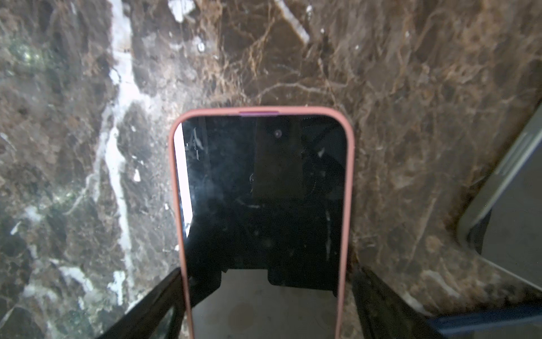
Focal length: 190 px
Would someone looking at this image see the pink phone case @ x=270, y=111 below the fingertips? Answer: No.
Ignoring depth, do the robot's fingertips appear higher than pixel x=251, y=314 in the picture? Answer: Yes.
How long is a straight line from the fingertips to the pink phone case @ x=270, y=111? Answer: The distance from the fingertips to the pink phone case is 7.4 cm.
